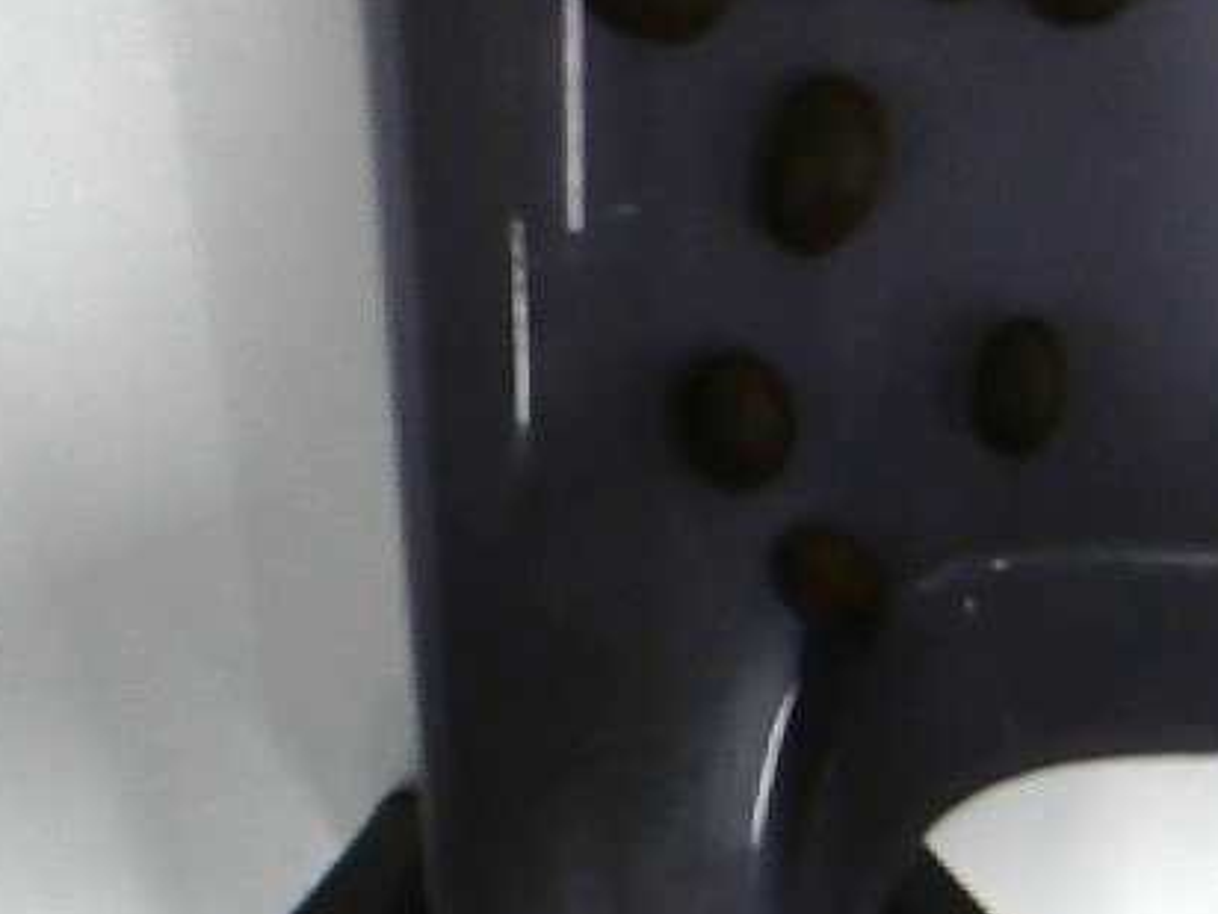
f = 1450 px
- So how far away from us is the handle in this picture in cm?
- 12.7 centimetres.
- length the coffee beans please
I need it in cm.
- 1.2 centimetres.
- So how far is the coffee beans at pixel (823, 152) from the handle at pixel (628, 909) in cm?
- 6.6 centimetres.
